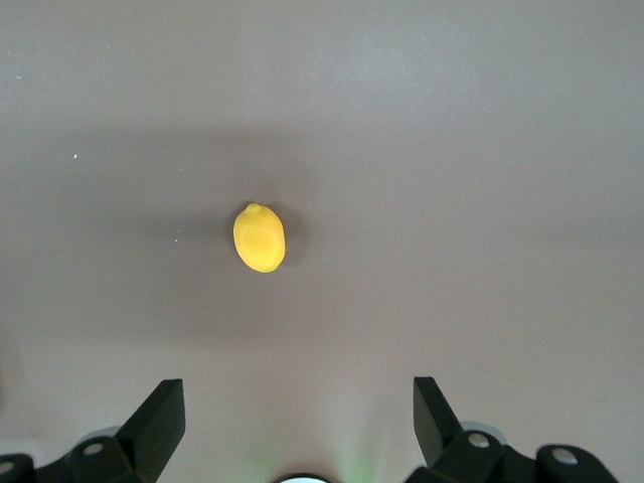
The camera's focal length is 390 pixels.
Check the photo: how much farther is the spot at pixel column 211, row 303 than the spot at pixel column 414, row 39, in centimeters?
11.0 cm.
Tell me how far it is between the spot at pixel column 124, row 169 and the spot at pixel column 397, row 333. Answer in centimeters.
43.7 cm.
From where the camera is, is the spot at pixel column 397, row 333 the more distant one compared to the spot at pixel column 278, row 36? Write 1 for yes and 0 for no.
1
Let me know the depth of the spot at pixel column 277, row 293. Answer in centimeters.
55.2 cm.
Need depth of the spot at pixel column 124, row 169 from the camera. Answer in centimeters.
49.0 cm.
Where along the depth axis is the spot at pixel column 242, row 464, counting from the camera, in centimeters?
66.2 cm.
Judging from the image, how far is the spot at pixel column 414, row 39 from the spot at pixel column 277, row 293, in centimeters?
36.6 cm.
